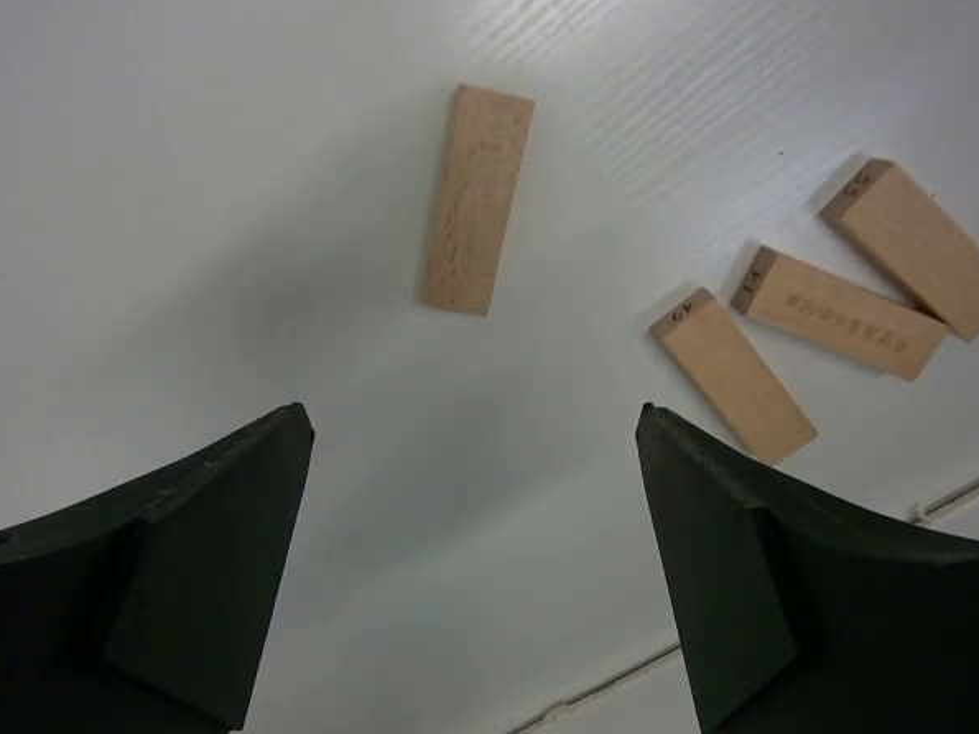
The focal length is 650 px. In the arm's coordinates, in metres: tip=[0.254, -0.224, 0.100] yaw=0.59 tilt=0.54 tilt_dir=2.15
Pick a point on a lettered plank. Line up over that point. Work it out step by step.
Lettered plank: pixel (807, 301)
Going straight down, the gripper lands at: (477, 314)
Gap right in the image: about 0.118 m
Gap up in the image: about 0.004 m
Image right, in the arm's axes = (cos(yaw), sin(yaw)) = (cos(0.59), sin(0.59)) = (0.831, 0.556)
Image up, in the arm's axes = (-sin(yaw), cos(yaw)) = (-0.556, 0.831)
Move = gap right * image right + gap up * image up = 0.118 * (0.831, 0.556) + 0.004 * (-0.556, 0.831) = (0.096, 0.069) m
New position = tip + move = (0.254, -0.224) + (0.096, 0.069) = (0.350, -0.155) m
Distance to move = sqrt(0.096^2 + 0.069^2) = 0.118 m
Lined up before the move (within 0.02 m)? 0.118 >= 0.02, so no
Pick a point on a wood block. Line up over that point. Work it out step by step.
Wood block: pixel (696, 331)
Going straight down, the gripper lands at: (477, 314)
Gap right in the image: about 0.079 m
Gap up in the image: about -0.007 m
Image right, in the arm's axes = (cos(yaw), sin(yaw)) = (cos(0.59), sin(0.59)) = (0.831, 0.556)
Image up, in the arm's axes = (-sin(yaw), cos(yaw)) = (-0.556, 0.831)
Move = gap right * image right + gap up * image up = 0.079 * (0.831, 0.556) + (-0.007) * (-0.556, 0.831) = (0.070, 0.038) m
New position = tip + move = (0.254, -0.224) + (0.070, 0.038) = (0.324, -0.186) m
Distance to move = sqrt(0.070^2 + 0.038^2) = 0.080 m
Lined up before the move (within 0.02 m)? 0.080 >= 0.02, so no
